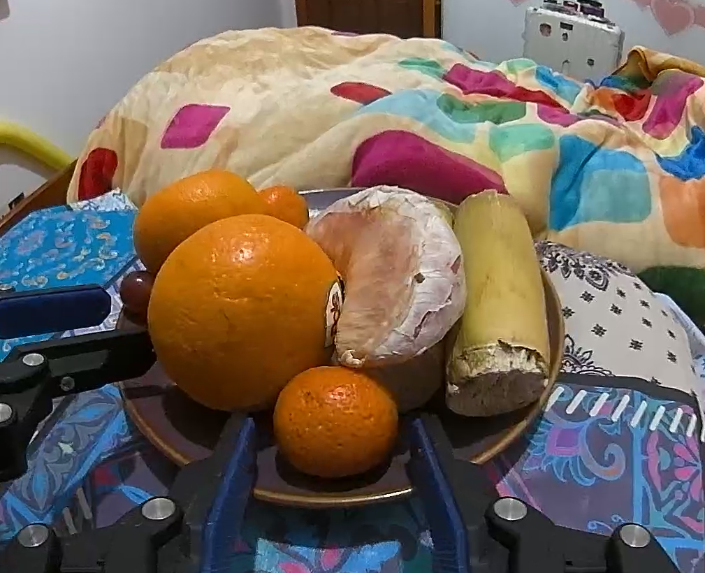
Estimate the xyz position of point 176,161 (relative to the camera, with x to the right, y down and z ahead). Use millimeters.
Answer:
(-221, -163, 504)

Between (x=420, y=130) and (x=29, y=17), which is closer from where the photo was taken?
(x=420, y=130)

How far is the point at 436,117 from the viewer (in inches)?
18.27

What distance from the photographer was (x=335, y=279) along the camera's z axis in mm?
137

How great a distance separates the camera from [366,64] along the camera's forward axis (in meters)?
0.71

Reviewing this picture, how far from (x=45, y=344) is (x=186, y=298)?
0.165 feet

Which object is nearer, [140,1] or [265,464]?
[265,464]

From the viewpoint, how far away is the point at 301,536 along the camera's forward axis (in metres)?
0.12

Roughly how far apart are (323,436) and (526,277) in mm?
88

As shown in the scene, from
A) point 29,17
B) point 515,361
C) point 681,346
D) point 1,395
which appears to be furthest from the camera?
point 29,17

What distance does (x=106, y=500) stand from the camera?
0.417 ft

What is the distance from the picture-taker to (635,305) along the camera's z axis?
0.622ft

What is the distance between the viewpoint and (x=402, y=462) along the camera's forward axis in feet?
0.40

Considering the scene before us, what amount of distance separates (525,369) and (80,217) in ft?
1.11

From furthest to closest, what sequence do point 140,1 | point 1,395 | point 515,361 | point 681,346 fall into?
point 140,1 > point 681,346 > point 515,361 > point 1,395

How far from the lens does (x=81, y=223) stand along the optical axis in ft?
0.97

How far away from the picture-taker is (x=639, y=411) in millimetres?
145

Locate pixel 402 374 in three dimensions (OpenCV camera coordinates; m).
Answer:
(0.015, 0.026, 0.127)

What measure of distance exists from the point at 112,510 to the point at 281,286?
104mm

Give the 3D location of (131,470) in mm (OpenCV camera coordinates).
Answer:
(-84, 69, 138)

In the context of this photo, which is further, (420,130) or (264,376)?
(420,130)

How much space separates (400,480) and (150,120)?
0.66 meters

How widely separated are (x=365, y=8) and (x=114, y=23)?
1.52m
